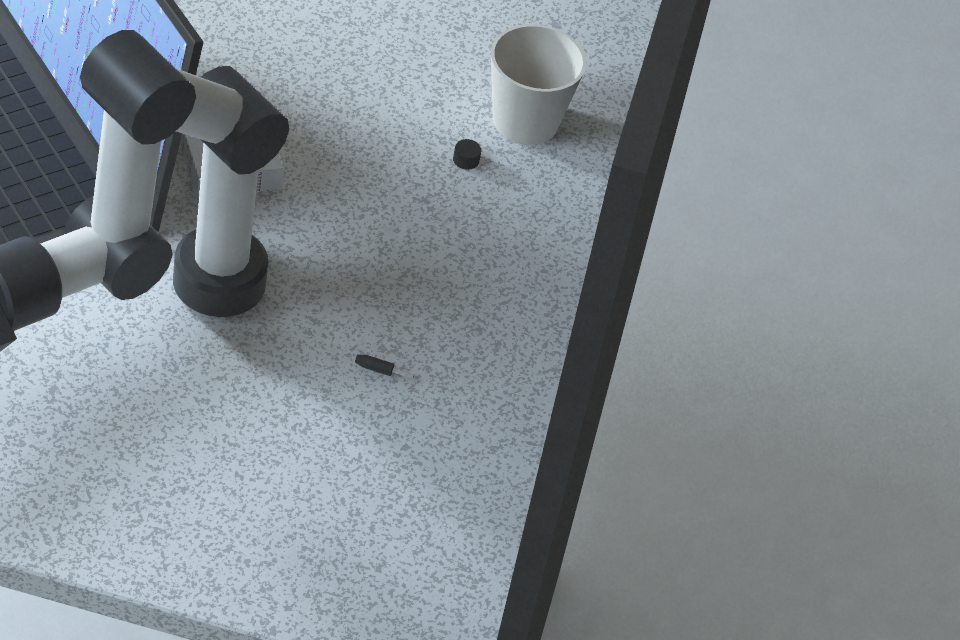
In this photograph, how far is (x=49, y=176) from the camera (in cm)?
222.7

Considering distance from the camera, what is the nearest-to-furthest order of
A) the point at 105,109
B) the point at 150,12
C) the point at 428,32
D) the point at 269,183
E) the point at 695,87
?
the point at 105,109, the point at 150,12, the point at 269,183, the point at 428,32, the point at 695,87

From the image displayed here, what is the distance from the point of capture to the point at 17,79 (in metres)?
2.29

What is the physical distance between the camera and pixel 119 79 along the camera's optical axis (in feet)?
6.28

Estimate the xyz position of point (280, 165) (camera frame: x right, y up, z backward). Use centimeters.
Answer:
(-16.4, 12.7, -225.1)

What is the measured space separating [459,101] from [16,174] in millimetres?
392

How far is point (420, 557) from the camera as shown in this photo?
2042 mm

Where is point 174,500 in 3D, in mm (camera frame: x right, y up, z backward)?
(-228, -135, -2047)

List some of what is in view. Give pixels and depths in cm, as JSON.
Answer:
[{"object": "cap", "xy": [467, 154], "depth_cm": 230.5}]

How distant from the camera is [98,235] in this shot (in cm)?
201.8

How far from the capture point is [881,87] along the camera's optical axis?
3835 millimetres

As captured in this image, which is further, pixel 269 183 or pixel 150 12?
pixel 269 183

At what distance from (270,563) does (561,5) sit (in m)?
0.68

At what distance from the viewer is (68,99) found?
89.67 inches

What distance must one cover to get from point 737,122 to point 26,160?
1685 millimetres

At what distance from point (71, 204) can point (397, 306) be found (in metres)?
0.28

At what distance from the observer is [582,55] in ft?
7.59

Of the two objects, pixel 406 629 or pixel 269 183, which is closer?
pixel 406 629
